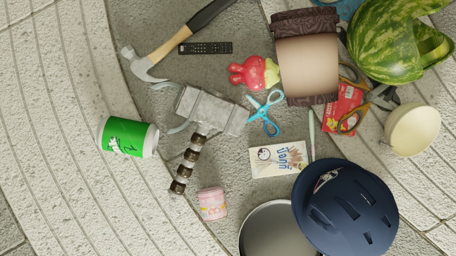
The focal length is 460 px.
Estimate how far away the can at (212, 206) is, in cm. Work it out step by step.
Edges: (209, 187), (214, 220)
Actual span parallel to the image plane ≈ 8.5 cm
Span in the image = √((214 - 209)² + (220 - 187)²) = 33 px
Depth = focal length × actual span / span in the image = 460 × 8.5 / 33 = 118.5 cm
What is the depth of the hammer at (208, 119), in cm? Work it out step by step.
Edges: (215, 94), (171, 200)
Actual span parallel to the image plane ≈ 28.5 cm
Span in the image = √((215 - 171)² + (200 - 94)²) = 115 px
Depth = focal length × actual span / span in the image = 460 × 28.5 / 115 = 114.0 cm
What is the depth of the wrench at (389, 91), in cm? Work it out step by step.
Edges: (336, 28), (400, 104)
Actual span parallel to the image plane ≈ 26.1 cm
Span in the image = √((400 - 336)² + (104 - 28)²) = 99 px
Depth = focal length × actual span / span in the image = 460 × 26.1 / 99 = 121.3 cm
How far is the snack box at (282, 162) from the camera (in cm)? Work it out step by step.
Edges: (250, 164), (308, 156)
Actual span parallel to the image plane ≈ 15.1 cm
Span in the image = √((308 - 250)² + (164 - 156)²) = 59 px
Depth = focal length × actual span / span in the image = 460 × 15.1 / 59 = 117.7 cm
